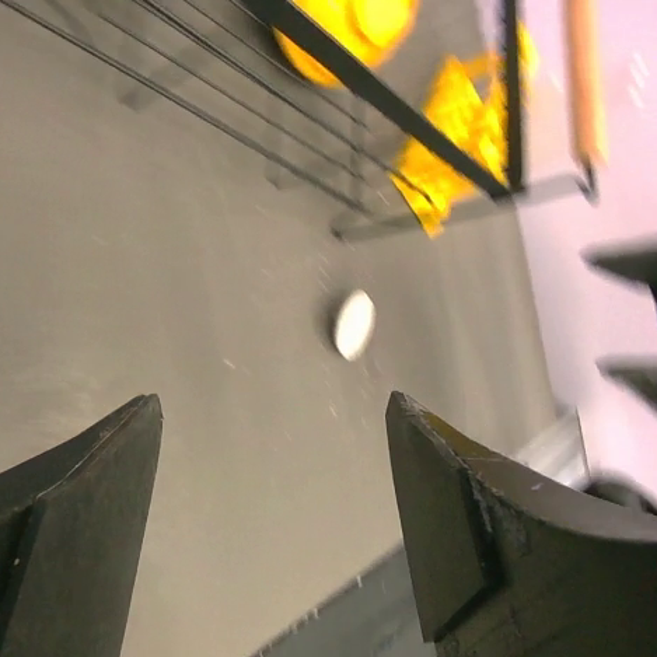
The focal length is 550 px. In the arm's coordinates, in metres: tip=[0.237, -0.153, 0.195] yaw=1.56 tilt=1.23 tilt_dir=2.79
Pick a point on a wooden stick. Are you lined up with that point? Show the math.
Wooden stick: at (583, 49)
Spot straight below the gripper: (34, 431)
Offset right in the image ≈ 0.269 m
Offset up in the image ≈ 0.257 m
Image right, in the arm's axes = (cos(yaw), sin(yaw)) = (cos(1.56), sin(1.56)) = (0.011, 1.000)
Image up, in the arm's axes = (-sin(yaw), cos(yaw)) = (-1.000, 0.011)
Move = offset right × image right + offset up × image up = 0.269 × (0.011, 1.000) + 0.257 × (-1.000, 0.011) = (-0.254, 0.272) m
Goal = tip + move = (0.237, -0.153) + (-0.254, 0.272) = (-0.017, 0.119) m
Length of the move = √((-0.254)² + 0.272²) = 0.372 m
Lined up (within 0.02 m)? 0.372 ≥ 0.02, so no
